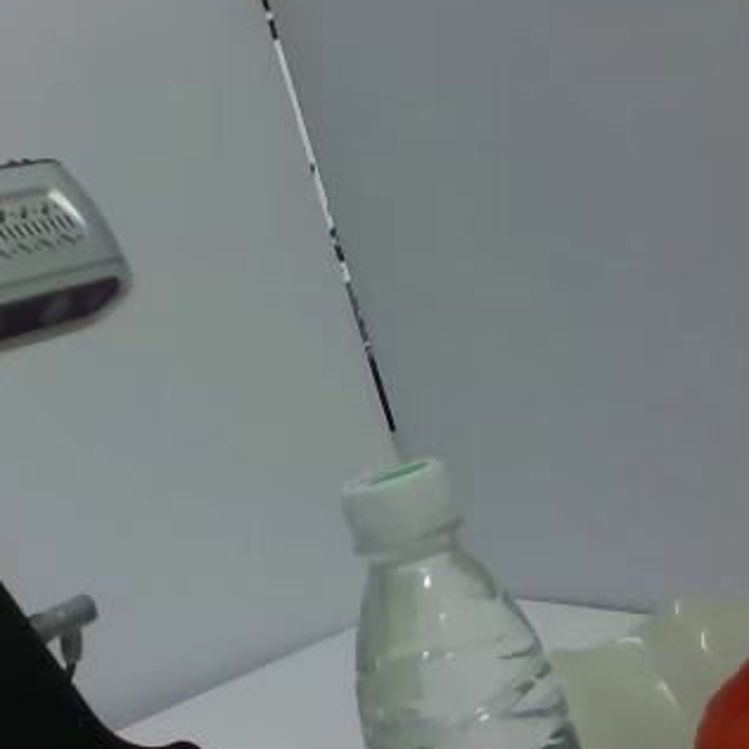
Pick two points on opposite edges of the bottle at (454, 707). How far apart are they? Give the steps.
Physical size ≈ 5.8 cm
Edges: (363, 734), (559, 678)
Size in the image = sqrt((559 - 363)^2 + (734 - 678)^2) = 204 px
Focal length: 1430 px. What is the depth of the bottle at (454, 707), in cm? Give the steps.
Distance = focal length * physical size / size in the image = 1430 * 5.8 / 204 = 40.7 cm
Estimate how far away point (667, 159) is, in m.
0.698
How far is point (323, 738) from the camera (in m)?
0.765
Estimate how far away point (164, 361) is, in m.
0.936
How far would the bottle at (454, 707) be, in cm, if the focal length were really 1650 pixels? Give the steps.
Distance = focal length * physical size / size in the image = 1650 * 5.8 / 204 = 46.9 cm
